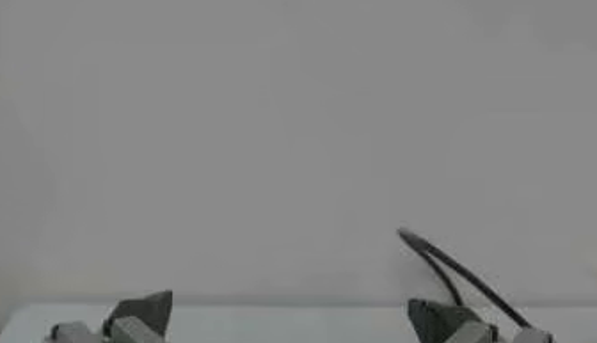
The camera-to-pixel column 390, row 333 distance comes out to 546 mm.
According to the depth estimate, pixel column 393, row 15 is 515 mm from the camera.
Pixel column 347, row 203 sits 556 mm from the camera.
